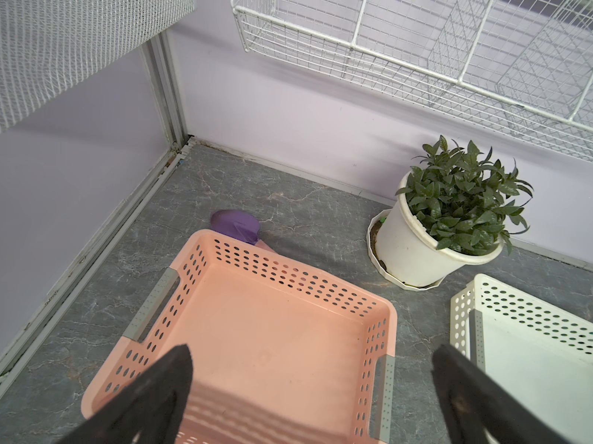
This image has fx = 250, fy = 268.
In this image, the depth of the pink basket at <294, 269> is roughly 36.2 cm.
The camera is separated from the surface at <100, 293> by 37.1 cm.
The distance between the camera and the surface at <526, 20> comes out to 30.6 cm.
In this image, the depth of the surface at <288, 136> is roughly 53.2 cm.
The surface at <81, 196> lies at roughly 40.8 cm from the camera.
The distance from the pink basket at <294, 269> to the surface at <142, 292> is 22.8 cm.
